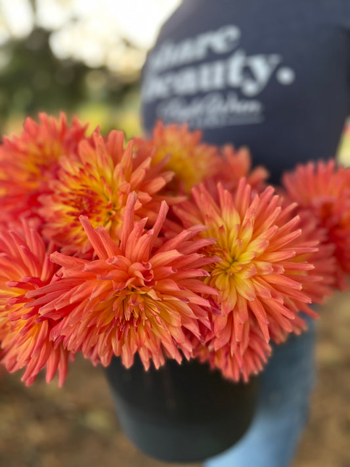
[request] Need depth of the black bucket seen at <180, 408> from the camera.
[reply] 72 centimetres
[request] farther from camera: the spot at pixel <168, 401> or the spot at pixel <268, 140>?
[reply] The spot at pixel <268, 140>
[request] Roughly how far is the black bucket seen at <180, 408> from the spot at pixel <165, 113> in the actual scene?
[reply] 54 centimetres
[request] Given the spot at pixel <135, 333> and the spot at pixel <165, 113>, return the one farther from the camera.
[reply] The spot at pixel <165, 113>
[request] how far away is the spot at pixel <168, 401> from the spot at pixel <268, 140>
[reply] 45 centimetres
